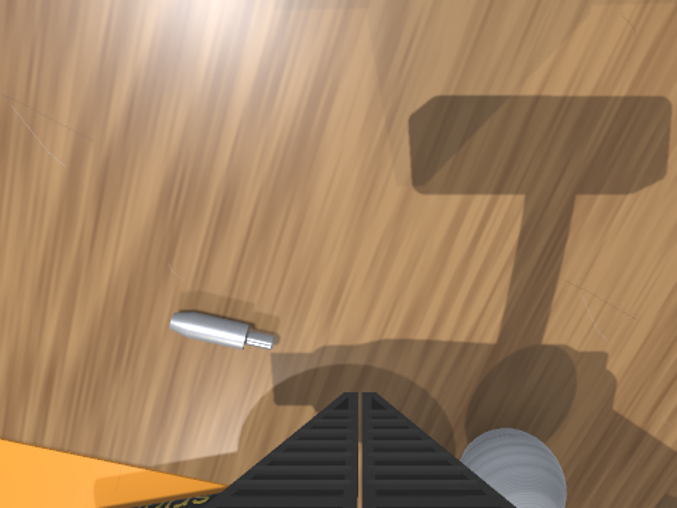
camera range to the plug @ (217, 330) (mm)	197
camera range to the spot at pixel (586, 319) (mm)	203
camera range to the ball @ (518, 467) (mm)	189
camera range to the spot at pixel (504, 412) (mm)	219
